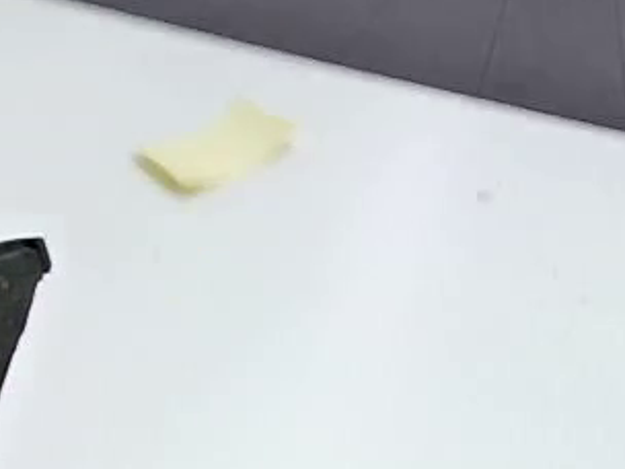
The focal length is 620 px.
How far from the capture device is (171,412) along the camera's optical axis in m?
0.241

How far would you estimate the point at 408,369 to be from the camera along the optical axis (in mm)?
262

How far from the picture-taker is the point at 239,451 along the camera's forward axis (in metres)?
0.229

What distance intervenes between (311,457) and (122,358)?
0.088 meters

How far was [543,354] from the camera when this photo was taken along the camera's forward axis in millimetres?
270

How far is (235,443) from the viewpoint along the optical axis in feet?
0.760

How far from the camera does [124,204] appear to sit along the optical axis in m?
0.346

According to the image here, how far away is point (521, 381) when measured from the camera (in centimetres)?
25.8

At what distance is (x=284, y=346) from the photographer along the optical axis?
270mm

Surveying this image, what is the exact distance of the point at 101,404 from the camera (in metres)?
0.244

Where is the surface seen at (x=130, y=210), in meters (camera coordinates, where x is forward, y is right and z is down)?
(0.342, -0.094, -0.013)

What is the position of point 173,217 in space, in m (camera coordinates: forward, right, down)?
(0.340, -0.072, -0.009)

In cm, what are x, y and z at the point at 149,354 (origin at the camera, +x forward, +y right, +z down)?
(26.4, -6.6, 4.9)
